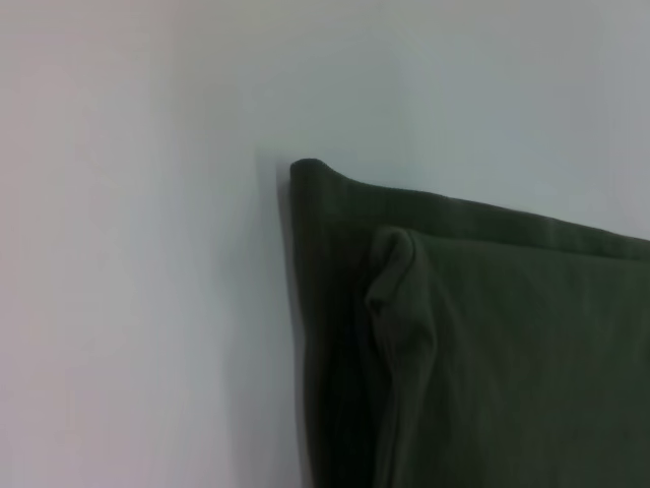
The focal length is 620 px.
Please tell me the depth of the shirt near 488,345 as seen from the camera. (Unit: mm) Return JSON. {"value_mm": 242}
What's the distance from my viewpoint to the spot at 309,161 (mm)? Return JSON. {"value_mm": 226}
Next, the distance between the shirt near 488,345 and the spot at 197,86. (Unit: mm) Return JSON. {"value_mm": 146}
